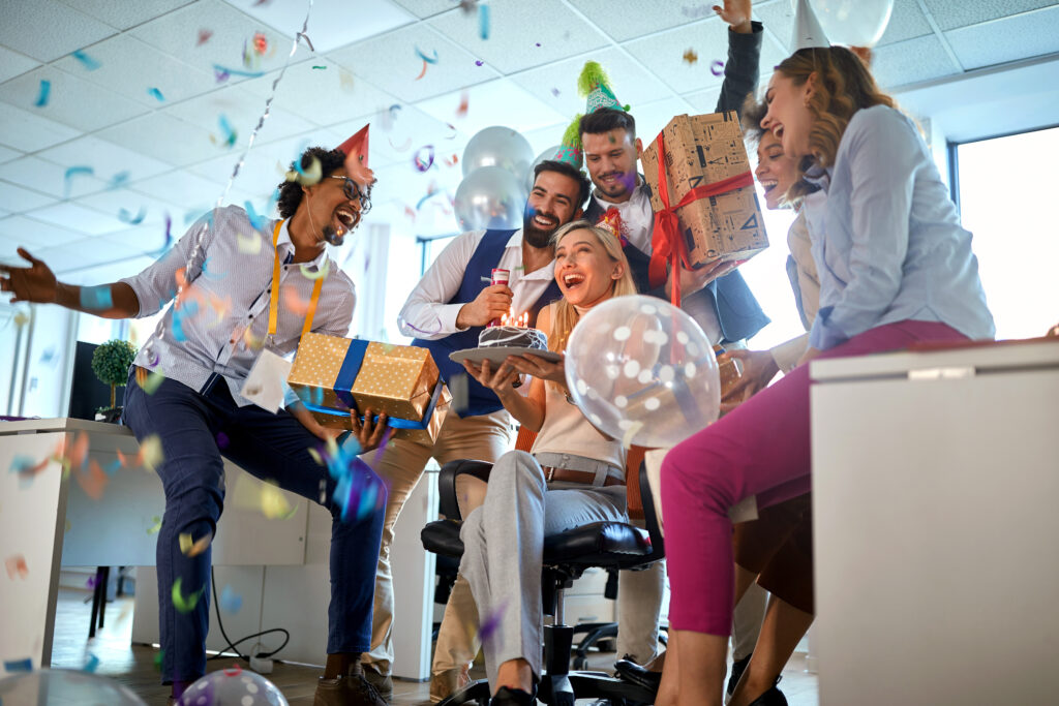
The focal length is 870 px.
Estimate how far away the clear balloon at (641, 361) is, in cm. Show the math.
Edge pixels: (564, 371), (719, 371)
Actual size ≈ 22.9 cm
Size in the image = 719 − 564 = 155 px
Depth = focal length × actual size / size in the image = 870 × 22.9 / 155 = 128.5 cm
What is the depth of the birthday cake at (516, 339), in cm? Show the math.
Edge pixels: (479, 336), (547, 339)
Actual size ≈ 13.1 cm
Size in the image = √((547 − 479)² + (339 − 336)²) = 68 px
Depth = focal length × actual size / size in the image = 870 × 13.1 / 68 = 167.6 cm
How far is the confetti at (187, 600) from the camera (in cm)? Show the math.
Edge pixels: (171, 588), (197, 605)
Actual size ≈ 5.5 cm
Size in the image = √((197 − 171)² + (605 − 588)²) = 31 px
Depth = focal length × actual size / size in the image = 870 × 5.5 / 31 = 154.4 cm
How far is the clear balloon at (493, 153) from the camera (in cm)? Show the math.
Edge pixels: (462, 156), (533, 156)
Actual size ≈ 26.1 cm
Size in the image = 533 − 462 = 71 px
Depth = focal length × actual size / size in the image = 870 × 26.1 / 71 = 319.8 cm
